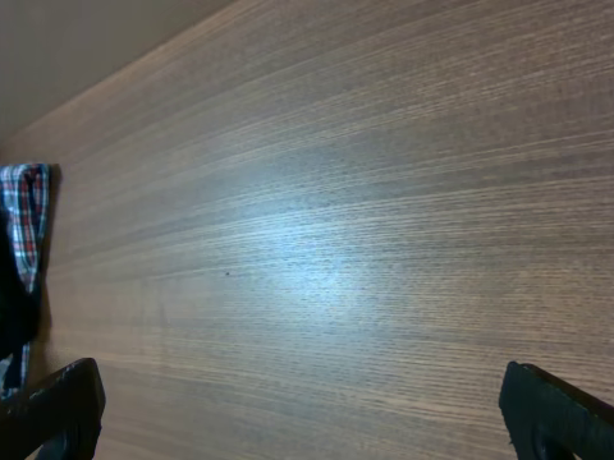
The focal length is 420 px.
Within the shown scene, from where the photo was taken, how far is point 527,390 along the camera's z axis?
0.085 meters

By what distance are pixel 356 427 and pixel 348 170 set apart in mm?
193

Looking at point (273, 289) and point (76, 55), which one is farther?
point (76, 55)

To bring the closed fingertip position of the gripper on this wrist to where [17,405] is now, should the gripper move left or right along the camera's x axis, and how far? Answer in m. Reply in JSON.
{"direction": "left", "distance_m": 0.049}

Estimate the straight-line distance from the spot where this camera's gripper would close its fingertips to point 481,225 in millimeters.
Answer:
206

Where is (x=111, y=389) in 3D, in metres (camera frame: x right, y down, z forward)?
(-0.230, 0.189, 0.491)

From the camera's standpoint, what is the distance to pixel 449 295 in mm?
271

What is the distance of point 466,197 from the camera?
27.1cm

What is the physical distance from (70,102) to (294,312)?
514 millimetres

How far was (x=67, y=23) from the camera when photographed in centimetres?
44.9

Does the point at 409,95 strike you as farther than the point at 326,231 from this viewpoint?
No

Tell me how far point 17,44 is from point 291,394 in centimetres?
50.2

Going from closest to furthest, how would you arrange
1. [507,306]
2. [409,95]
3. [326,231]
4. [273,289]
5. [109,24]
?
1. [507,306]
2. [409,95]
3. [326,231]
4. [273,289]
5. [109,24]

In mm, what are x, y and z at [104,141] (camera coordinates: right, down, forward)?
(-270, -119, 554)

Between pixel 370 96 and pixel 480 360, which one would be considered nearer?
pixel 480 360

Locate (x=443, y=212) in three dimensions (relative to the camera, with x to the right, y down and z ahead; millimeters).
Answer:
(92, -12, 279)

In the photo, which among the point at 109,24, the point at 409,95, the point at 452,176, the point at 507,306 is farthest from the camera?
the point at 109,24

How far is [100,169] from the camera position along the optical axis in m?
0.554

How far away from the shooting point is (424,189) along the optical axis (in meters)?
0.289

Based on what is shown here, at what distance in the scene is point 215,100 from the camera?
427 millimetres

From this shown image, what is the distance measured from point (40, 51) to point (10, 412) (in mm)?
572

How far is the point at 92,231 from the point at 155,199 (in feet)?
0.461

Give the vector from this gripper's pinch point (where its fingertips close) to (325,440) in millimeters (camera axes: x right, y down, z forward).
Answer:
(14, 126, 221)

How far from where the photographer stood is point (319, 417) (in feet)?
1.056

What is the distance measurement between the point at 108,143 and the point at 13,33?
151 millimetres

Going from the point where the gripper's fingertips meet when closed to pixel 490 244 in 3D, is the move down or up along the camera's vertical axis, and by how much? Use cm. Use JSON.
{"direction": "up", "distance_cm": 2.5}

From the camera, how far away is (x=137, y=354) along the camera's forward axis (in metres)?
0.467
